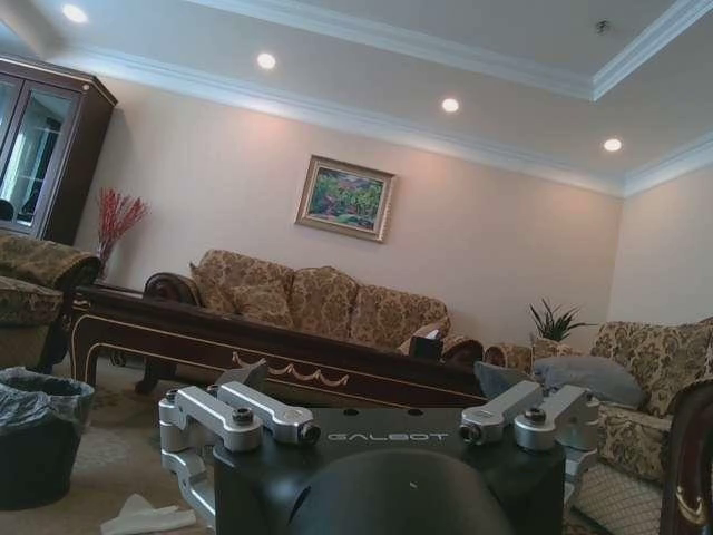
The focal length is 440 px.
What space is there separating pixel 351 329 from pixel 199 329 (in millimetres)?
1881

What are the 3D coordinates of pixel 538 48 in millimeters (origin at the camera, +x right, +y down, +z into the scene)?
(1247, -1481, 2873)

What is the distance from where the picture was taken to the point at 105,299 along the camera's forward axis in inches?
63.55

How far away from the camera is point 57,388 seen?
1.210 m

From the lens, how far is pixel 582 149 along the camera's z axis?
3815 mm

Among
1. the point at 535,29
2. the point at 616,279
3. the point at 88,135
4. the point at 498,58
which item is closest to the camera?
the point at 535,29

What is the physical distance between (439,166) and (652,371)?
2421 millimetres

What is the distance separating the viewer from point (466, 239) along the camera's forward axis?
3929 mm

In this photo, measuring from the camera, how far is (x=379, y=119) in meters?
3.967

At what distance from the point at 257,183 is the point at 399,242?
4.429 ft

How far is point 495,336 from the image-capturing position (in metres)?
3.834

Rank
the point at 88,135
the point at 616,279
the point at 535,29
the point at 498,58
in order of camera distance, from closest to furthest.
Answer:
the point at 535,29
the point at 498,58
the point at 88,135
the point at 616,279

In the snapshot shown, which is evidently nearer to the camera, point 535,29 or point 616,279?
point 535,29

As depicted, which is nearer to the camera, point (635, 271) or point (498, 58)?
point (498, 58)

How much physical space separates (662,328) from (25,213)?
14.256ft

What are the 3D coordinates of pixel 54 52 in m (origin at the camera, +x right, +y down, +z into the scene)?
(-2.616, -1.925, 3.812)

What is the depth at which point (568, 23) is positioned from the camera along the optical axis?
262.0cm

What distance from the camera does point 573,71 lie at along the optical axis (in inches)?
119.18

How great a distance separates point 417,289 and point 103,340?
8.799 ft

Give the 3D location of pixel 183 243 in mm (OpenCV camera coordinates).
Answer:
(-1431, -235, 3720)

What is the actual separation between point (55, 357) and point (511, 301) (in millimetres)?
3398

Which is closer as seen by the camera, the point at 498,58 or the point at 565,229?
the point at 498,58

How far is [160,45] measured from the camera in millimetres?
3583
